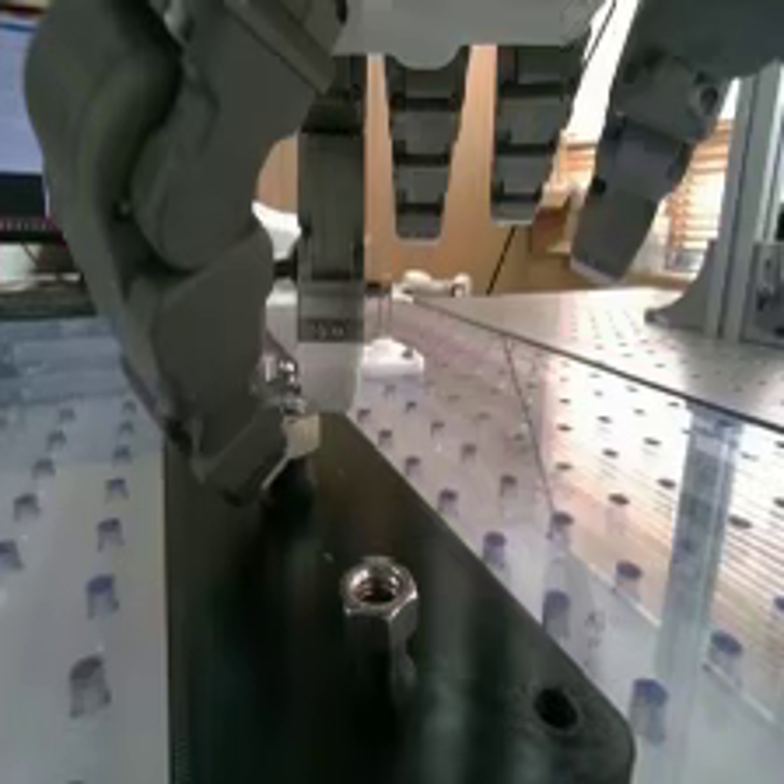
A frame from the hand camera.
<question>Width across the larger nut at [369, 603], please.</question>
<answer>The width across the larger nut at [369, 603] works out to 1.2 centimetres.</answer>
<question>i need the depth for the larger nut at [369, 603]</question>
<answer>The depth of the larger nut at [369, 603] is 7.9 centimetres.</answer>
